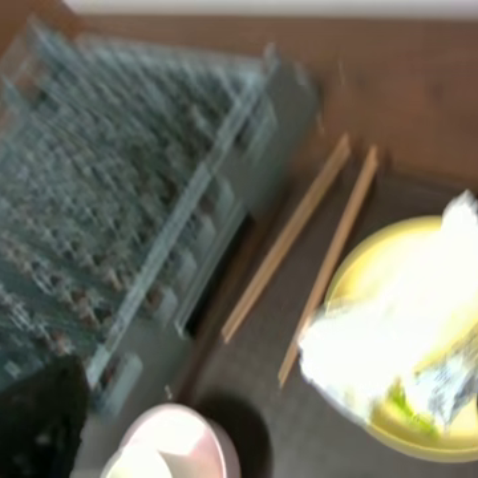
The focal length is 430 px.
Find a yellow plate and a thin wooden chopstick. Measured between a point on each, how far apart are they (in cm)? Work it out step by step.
Yellow plate: at (380, 256), depth: about 39.5 cm
Thin wooden chopstick: at (371, 163), depth: about 42.6 cm
Offset in the image plane: about 9.0 cm
Depth offset = 42.6 - 39.5 = 3.1 cm
Straight-line distance = sqrt(offset in the image plane^2 + depth offset^2) = sqrt(9.0^2 + 3.1^2) = 9.5 cm
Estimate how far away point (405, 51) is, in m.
0.478
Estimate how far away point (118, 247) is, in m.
0.542
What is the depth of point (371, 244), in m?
0.393
